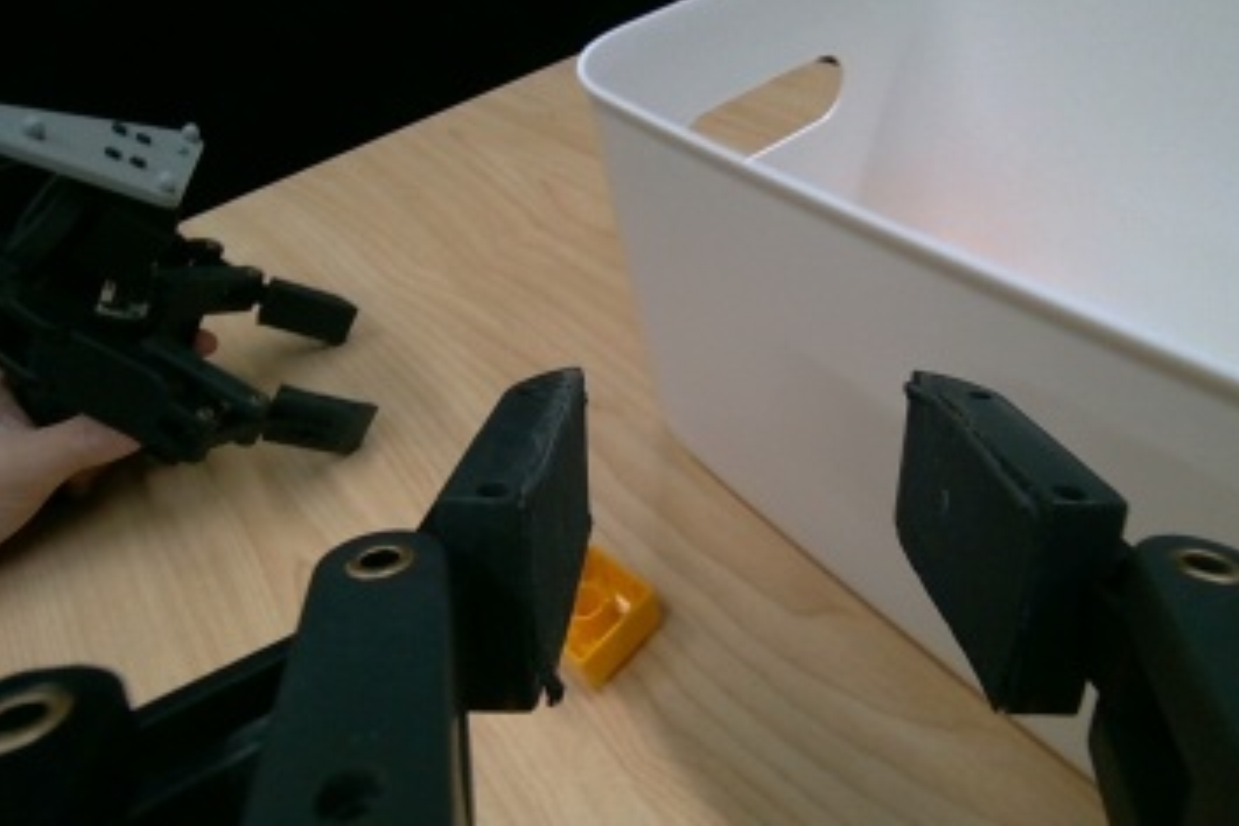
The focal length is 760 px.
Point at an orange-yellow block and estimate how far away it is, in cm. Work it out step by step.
Pixel: (624, 614)
Edges: (598, 688), (628, 569)
Apparent size = √((628 - 598)² + (688 - 569)²) = 123 px
Physical size ≈ 3.7 cm
Depth = focal length · physical size / apparent size = 760 · 3.7 / 123 = 22.9 cm
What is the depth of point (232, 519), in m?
0.304
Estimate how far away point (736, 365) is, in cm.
21.8
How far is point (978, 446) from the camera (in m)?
0.086
